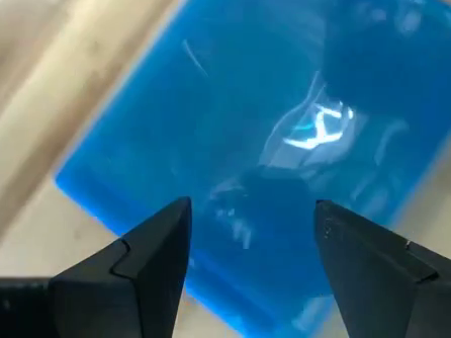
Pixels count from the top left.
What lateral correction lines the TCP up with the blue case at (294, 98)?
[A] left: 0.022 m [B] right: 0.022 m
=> [B] right: 0.022 m
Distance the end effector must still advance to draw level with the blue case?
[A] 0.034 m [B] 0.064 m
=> [B] 0.064 m
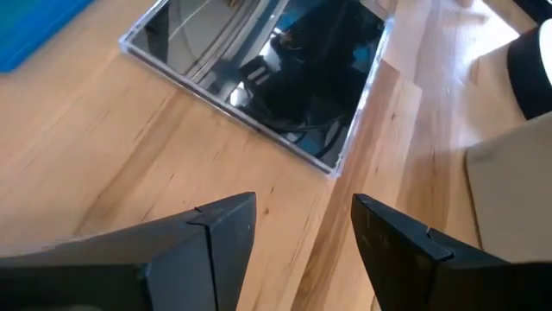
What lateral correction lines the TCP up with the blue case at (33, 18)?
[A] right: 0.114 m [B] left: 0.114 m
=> [B] left: 0.114 m
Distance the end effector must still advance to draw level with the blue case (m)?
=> 0.032 m
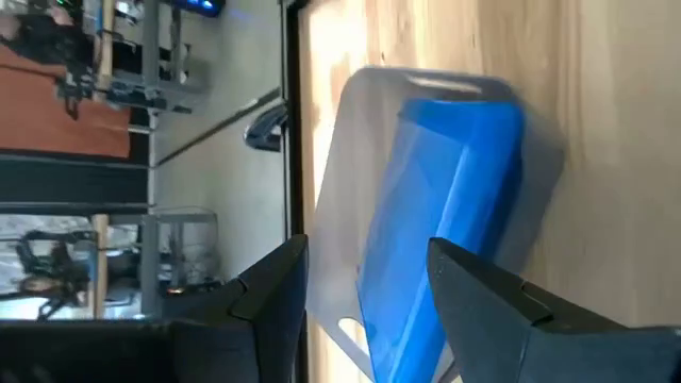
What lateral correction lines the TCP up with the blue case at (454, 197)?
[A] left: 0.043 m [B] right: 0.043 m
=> [B] right: 0.043 m
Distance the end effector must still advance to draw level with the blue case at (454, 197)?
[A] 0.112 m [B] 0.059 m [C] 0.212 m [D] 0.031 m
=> [B] 0.059 m
